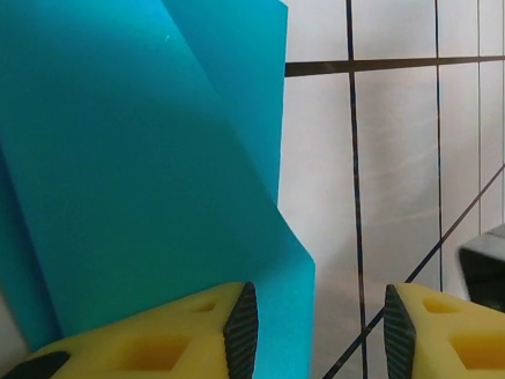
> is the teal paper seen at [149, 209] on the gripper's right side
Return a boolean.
False
